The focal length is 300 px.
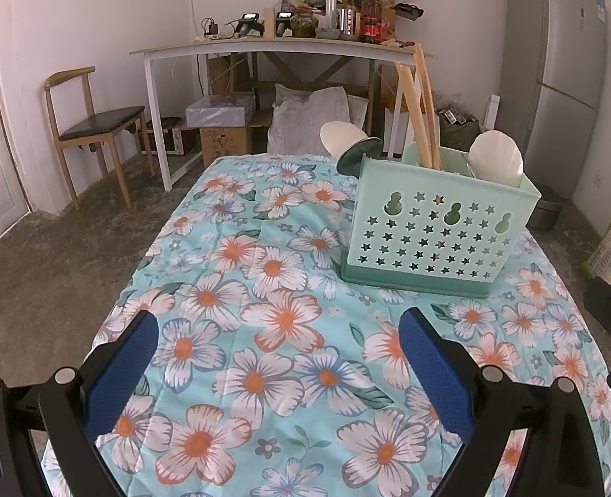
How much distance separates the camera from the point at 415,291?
0.313 metres

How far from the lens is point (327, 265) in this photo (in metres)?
0.330

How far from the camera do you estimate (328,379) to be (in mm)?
229

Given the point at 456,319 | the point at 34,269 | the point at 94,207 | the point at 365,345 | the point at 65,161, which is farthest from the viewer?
the point at 94,207

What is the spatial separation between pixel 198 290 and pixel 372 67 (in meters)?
1.792

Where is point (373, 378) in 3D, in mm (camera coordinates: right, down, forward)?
(58, 108, 232)

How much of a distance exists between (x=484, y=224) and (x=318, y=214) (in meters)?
0.205

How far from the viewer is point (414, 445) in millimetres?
185

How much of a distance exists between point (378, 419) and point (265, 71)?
7.338 feet

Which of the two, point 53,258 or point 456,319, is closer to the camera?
point 456,319

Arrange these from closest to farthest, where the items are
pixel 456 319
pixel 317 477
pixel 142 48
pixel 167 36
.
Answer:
pixel 317 477 → pixel 456 319 → pixel 142 48 → pixel 167 36

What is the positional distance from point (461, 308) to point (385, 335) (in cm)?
10.5

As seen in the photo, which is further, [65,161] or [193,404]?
[65,161]

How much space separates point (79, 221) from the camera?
1.160 metres

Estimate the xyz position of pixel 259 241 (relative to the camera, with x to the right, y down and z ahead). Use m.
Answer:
(-0.051, -0.008, 0.340)

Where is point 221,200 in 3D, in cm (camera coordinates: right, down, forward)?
(-12.0, -6.8, 41.9)

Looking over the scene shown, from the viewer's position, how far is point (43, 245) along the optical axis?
3.288ft

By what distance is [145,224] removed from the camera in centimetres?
118.9

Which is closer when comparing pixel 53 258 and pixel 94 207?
pixel 53 258

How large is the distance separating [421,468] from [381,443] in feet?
0.133

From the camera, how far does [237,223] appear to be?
14.52 inches

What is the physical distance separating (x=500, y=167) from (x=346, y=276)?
8.02 inches

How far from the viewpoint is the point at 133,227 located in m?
1.162
